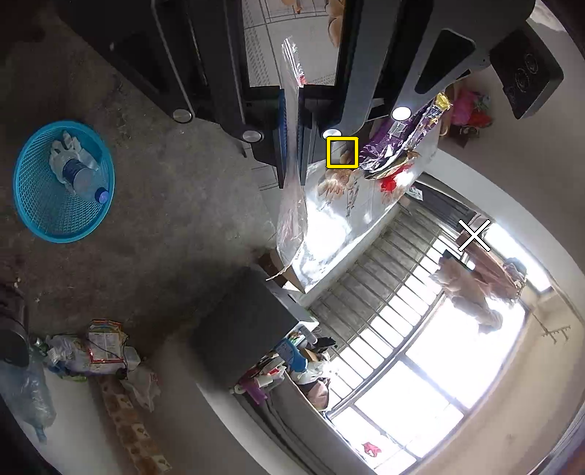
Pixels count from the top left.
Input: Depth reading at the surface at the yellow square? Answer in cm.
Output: Approximately 33cm
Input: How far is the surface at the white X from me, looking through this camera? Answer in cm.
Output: Approximately 217cm
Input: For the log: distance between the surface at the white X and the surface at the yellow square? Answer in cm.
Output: Approximately 286cm
